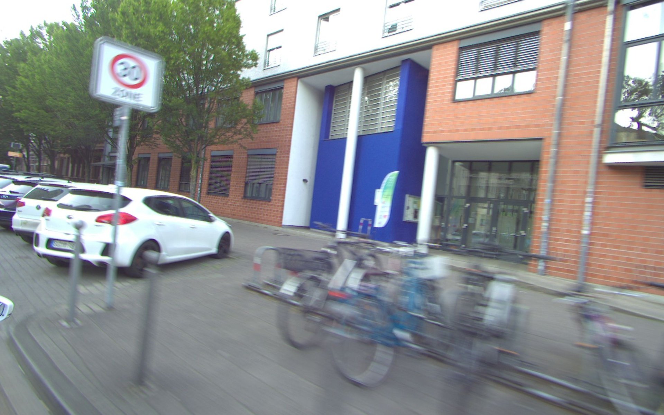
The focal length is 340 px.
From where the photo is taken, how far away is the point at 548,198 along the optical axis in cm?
910

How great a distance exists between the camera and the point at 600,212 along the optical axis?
8.57 metres

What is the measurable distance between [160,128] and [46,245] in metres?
9.63

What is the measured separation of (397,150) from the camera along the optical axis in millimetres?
12755

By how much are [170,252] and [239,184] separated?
484 inches

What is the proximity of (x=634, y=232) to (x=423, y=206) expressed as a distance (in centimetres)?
549

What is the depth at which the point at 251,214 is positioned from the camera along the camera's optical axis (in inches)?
690

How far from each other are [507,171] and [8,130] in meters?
40.0

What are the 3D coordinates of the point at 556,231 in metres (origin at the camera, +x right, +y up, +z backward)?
(5.97, -0.37, -9.14)

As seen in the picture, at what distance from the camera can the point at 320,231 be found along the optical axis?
16.0m

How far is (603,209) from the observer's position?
8.53 meters

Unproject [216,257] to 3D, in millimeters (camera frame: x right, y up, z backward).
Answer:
(-2818, -945, -8200)

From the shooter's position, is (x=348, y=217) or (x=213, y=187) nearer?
(x=348, y=217)

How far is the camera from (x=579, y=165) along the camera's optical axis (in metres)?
8.91

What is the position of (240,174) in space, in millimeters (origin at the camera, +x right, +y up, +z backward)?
(-4982, 2179, -18318)

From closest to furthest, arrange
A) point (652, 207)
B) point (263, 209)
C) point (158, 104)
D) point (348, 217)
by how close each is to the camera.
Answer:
point (158, 104), point (652, 207), point (348, 217), point (263, 209)

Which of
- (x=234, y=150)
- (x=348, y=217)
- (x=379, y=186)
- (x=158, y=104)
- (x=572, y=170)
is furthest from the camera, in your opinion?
(x=234, y=150)

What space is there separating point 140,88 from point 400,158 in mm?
10052

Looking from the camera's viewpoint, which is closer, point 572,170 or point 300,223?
point 572,170

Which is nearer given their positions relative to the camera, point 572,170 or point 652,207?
point 652,207

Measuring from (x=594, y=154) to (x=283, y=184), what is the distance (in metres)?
11.7

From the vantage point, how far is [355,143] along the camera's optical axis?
555 inches

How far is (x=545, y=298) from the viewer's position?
7.11m
